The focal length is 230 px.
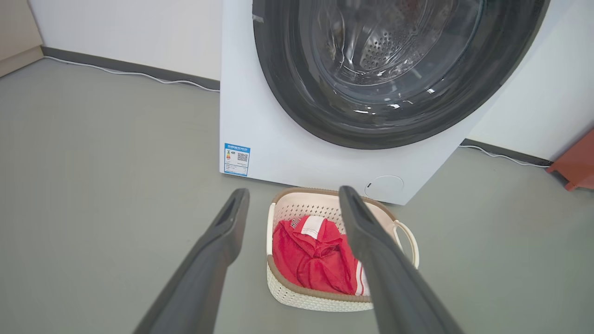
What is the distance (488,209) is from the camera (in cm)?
81.5

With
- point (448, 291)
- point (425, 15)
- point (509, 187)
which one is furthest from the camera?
point (509, 187)

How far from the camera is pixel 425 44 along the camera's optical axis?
445 mm

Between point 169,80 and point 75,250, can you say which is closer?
point 75,250

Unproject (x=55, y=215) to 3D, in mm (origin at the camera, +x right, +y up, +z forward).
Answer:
(-538, -123, 492)

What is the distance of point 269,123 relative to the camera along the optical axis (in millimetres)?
541

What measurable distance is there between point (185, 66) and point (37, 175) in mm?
624

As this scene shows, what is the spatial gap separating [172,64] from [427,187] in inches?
44.69

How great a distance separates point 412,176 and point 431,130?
7.57 inches

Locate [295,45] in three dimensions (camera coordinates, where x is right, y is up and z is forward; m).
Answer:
(0.002, 0.215, 0.419)

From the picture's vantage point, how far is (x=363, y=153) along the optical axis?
595mm

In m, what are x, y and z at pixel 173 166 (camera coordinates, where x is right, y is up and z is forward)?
(-0.355, -0.015, 0.662)

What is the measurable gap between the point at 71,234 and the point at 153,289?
232mm

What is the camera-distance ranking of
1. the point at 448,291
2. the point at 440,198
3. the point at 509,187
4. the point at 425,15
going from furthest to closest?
the point at 509,187
the point at 440,198
the point at 448,291
the point at 425,15

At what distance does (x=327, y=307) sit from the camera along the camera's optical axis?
0.411m

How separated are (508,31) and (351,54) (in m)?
0.271

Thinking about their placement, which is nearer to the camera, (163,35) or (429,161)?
(429,161)

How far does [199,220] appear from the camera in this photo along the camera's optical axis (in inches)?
21.95

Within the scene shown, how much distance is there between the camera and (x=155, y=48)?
910 mm

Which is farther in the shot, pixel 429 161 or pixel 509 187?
pixel 509 187

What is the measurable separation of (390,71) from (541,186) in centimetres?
113.4

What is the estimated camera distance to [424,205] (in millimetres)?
765

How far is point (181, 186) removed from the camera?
61.7 centimetres
